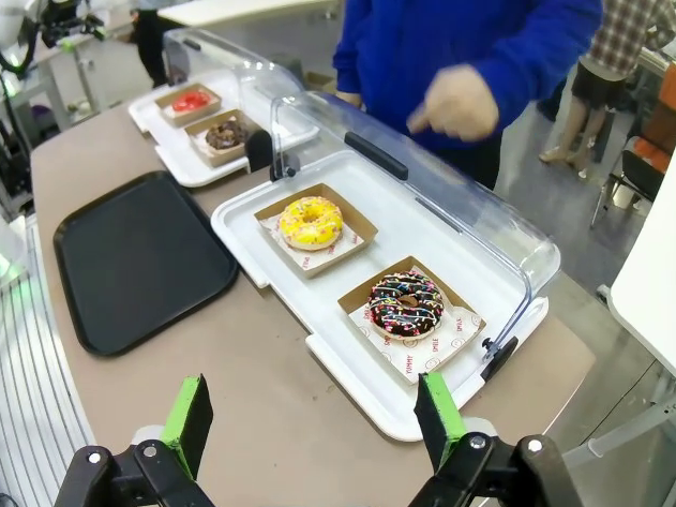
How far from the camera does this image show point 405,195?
2.096 feet

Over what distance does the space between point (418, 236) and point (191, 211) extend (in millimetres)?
379

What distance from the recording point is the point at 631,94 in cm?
173.5

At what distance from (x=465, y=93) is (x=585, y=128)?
2276 millimetres

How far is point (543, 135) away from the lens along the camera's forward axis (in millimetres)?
2596

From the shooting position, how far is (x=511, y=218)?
37.0 cm

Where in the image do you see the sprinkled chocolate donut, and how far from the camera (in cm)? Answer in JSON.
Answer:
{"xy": [406, 302], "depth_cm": 47.2}

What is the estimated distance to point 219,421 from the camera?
39.9cm

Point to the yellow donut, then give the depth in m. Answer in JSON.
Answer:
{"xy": [310, 223], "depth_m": 0.550}

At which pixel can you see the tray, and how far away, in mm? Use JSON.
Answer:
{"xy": [138, 259], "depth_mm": 556}

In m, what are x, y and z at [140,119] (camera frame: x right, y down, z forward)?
(-0.469, -0.321, 0.804)

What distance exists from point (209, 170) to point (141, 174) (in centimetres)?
15.1

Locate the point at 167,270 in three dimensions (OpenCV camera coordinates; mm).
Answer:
(-255, 25, 543)

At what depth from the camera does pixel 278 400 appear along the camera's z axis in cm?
42.0

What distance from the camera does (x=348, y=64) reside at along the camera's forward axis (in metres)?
0.81

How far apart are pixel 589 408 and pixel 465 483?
5.121ft

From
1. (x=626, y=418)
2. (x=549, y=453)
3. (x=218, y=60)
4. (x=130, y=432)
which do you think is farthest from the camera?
(x=626, y=418)

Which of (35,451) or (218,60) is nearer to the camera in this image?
(35,451)

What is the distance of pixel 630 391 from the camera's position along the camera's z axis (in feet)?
3.98

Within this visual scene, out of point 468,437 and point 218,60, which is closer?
point 468,437
